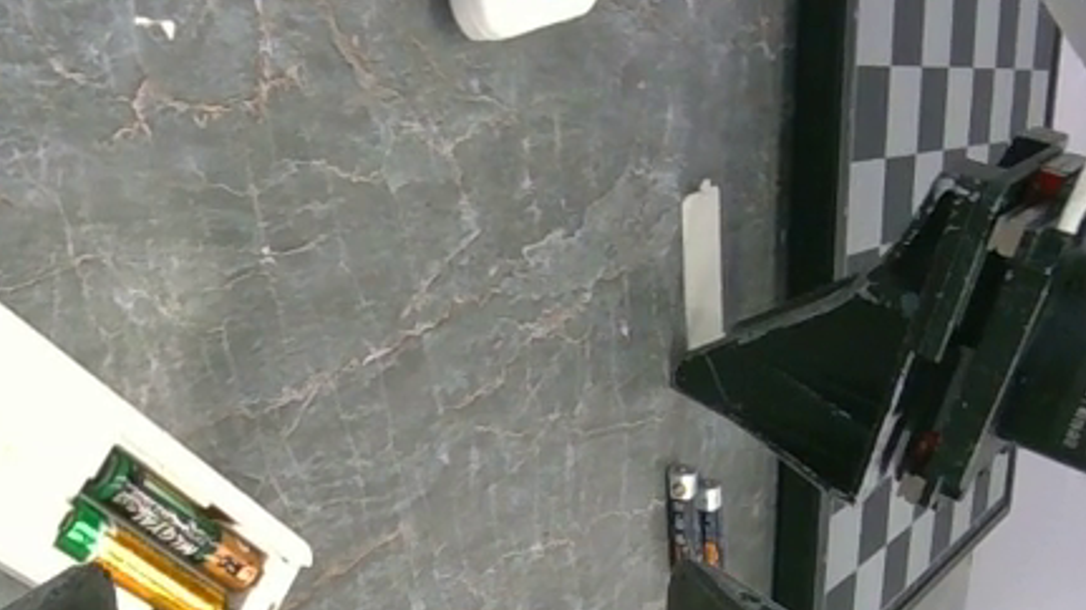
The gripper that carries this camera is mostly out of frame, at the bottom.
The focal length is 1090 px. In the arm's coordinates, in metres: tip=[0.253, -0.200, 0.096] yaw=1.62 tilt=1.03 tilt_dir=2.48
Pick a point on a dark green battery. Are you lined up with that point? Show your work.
Dark green battery: pixel (129, 487)
Going straight down, the gripper lands at: (106, 513)
Offset right in the picture ≈ 0.005 m
Offset up in the picture ≈ 0.004 m
Picture right, in the arm's axes = (cos(yaw), sin(yaw)) = (cos(1.62), sin(1.62)) = (-0.049, 0.999)
Picture up, in the arm's axes = (-sin(yaw), cos(yaw)) = (-0.999, -0.049)
Move = offset right * picture right + offset up * picture up = 0.005 * (-0.049, 0.999) + 0.004 * (-0.999, -0.049) = (-0.004, 0.005) m
New position = tip + move = (0.253, -0.200) + (-0.004, 0.005) = (0.249, -0.195) m
Distance to move = sqrt((-0.004)^2 + 0.005^2) = 0.006 m
Lined up (within 0.02 m)? 0.006 < 0.02, so yes
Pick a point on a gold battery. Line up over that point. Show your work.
Gold battery: pixel (182, 596)
Going straight down, the gripper lands at: (106, 513)
Offset right in the picture ≈ 0.016 m
Offset up in the picture ≈ -0.020 m
Picture right, in the arm's axes = (cos(yaw), sin(yaw)) = (cos(1.62), sin(1.62)) = (-0.049, 0.999)
Picture up, in the arm's axes = (-sin(yaw), cos(yaw)) = (-0.999, -0.049)
Move = offset right * picture right + offset up * picture up = 0.016 * (-0.049, 0.999) + (-0.020) * (-0.999, -0.049) = (0.019, 0.017) m
New position = tip + move = (0.253, -0.200) + (0.019, 0.017) = (0.272, -0.183) m
Distance to move = sqrt(0.019^2 + 0.017^2) = 0.025 m
Lined up already (within 0.02 m)? 0.025 >= 0.02, so no
